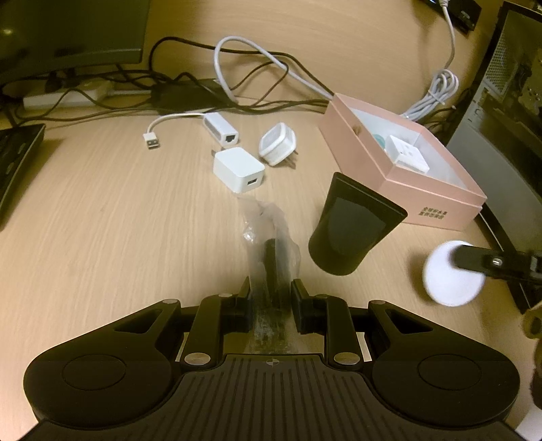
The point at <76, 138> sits 23.6 cm from the camera.
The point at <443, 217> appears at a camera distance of 27.0 cm.
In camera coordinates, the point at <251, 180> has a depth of 23.3 cm.
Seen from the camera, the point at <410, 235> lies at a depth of 25.9 cm.
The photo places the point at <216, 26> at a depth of 30.0 cm.
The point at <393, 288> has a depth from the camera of 20.1 cm.
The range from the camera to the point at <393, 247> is 23.8 cm.
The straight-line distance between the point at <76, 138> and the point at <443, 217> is 47.7 cm.
